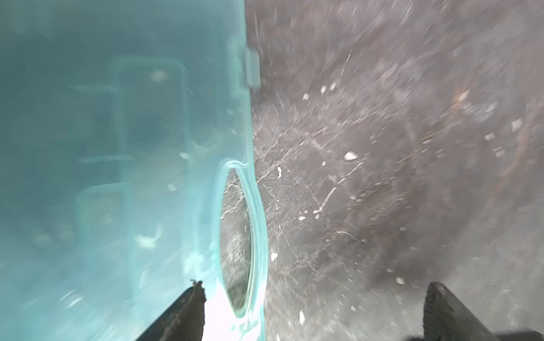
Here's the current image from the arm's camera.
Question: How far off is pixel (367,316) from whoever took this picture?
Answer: Close to 21.3 centimeters.

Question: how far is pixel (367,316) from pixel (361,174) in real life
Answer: Just about 9.8 centimeters.

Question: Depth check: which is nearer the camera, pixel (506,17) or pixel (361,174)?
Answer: It's pixel (361,174).

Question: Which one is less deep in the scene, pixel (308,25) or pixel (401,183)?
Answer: The nearer one is pixel (308,25).

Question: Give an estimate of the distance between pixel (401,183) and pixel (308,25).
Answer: They're about 12.6 centimeters apart.

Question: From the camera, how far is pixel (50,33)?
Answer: Roughly 13.0 centimeters.

